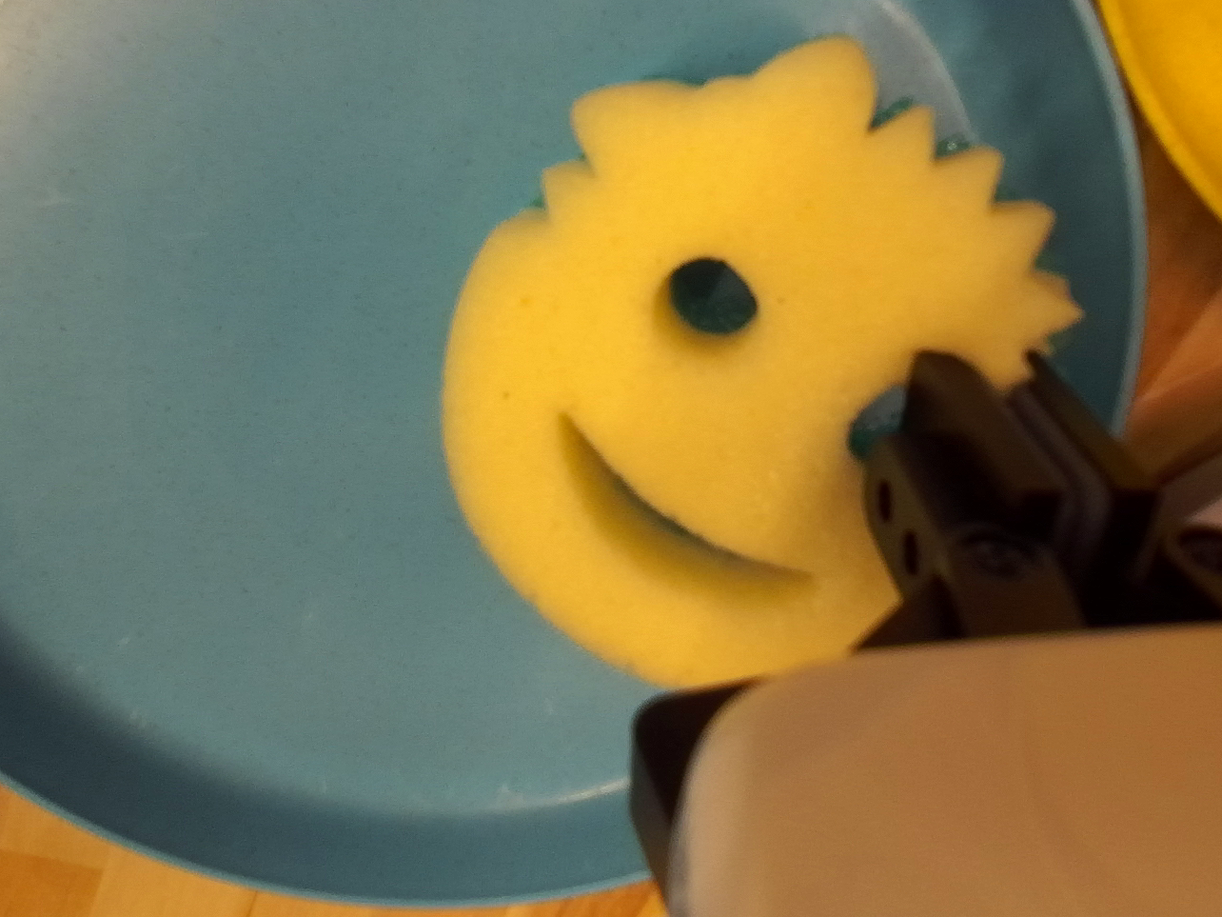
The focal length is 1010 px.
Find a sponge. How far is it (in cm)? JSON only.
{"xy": [785, 392], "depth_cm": 15.3}
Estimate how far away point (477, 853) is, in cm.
24.7
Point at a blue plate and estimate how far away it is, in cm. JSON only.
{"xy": [139, 413], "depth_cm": 20.0}
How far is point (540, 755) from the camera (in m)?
0.25
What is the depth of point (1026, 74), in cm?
17.1
